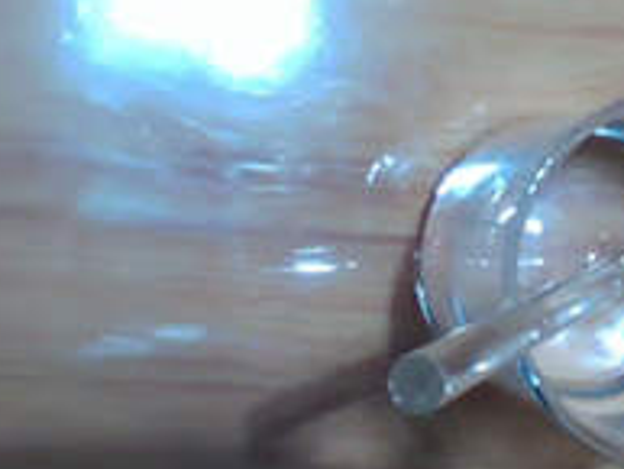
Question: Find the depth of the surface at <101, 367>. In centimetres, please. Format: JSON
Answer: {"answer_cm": 40.7}

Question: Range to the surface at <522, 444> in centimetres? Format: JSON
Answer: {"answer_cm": 42.3}

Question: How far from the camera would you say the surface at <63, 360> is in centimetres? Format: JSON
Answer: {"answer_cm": 40.6}

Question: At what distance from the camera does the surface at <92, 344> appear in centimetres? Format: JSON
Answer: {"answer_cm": 40.7}

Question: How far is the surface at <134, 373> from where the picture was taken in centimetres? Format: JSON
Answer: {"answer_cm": 40.9}

